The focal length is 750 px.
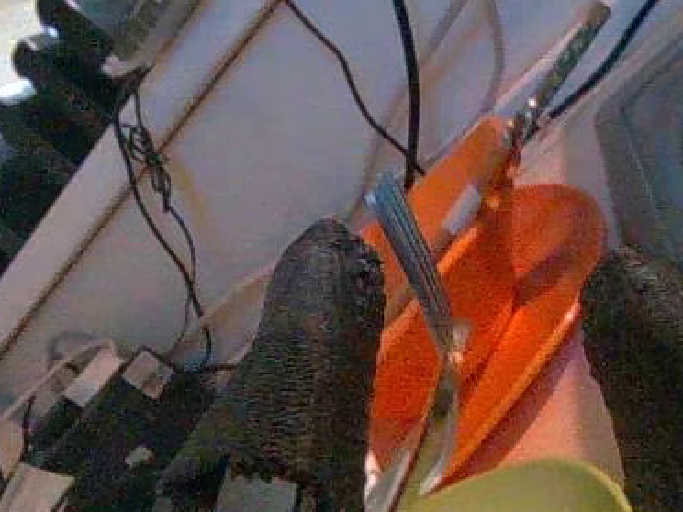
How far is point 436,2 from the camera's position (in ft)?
1.55

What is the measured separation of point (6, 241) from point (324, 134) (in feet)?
1.09

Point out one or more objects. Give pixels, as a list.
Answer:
- fork (415,285)

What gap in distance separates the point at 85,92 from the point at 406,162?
0.30 m

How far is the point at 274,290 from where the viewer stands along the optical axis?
0.302 feet

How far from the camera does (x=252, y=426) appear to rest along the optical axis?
6.8 centimetres

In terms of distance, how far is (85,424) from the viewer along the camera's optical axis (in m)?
0.60

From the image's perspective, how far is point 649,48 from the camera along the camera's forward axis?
1.424ft

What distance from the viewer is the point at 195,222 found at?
0.61 m

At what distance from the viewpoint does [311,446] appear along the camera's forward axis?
0.07 meters

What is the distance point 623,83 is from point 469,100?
117 millimetres

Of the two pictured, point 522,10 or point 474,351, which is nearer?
point 474,351

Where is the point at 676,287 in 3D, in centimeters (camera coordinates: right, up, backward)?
(3.9, -0.4, -8.3)

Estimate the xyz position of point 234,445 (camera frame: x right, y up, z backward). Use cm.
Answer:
(-0.9, -1.7, -6.7)

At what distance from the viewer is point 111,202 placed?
600 mm

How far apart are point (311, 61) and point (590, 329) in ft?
1.46

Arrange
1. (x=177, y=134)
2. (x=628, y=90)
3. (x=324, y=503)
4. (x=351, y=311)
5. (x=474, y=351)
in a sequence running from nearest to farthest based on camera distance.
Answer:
(x=324, y=503) → (x=351, y=311) → (x=474, y=351) → (x=628, y=90) → (x=177, y=134)

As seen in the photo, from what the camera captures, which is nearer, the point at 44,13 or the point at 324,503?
the point at 324,503
